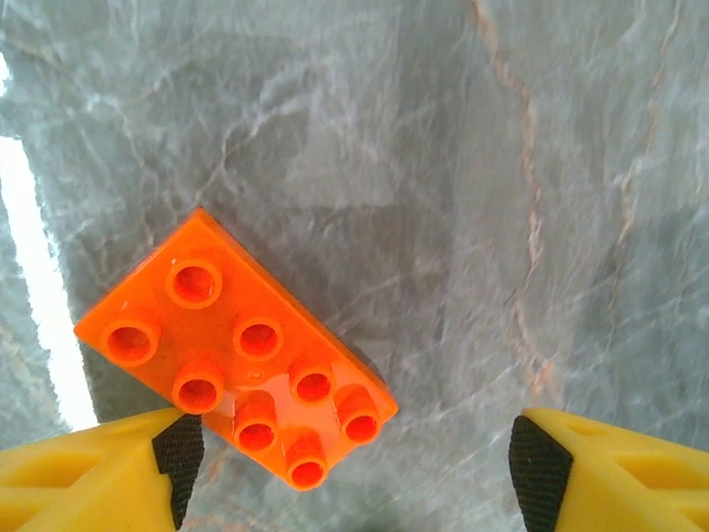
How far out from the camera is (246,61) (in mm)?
79

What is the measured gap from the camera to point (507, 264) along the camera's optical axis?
0.107 meters

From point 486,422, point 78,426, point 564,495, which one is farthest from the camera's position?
point 486,422

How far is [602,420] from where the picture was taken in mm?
136

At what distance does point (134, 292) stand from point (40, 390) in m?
0.037

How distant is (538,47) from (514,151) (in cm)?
2.2

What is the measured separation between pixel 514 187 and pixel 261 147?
0.190ft

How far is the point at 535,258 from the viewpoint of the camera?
4.29 inches

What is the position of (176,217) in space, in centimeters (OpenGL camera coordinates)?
(-3.4, 1.0, -8.5)

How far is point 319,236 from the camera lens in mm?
93

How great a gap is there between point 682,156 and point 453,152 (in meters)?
0.064

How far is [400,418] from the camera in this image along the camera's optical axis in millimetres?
116

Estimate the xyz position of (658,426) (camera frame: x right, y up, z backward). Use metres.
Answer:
(0.103, -0.053, -0.144)

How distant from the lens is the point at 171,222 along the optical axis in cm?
8.5

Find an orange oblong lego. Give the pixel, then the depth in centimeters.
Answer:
[233,349], 8.5 centimeters

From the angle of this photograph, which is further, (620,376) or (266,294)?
(620,376)

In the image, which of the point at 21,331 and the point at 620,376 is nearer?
the point at 21,331

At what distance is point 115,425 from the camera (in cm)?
8.0
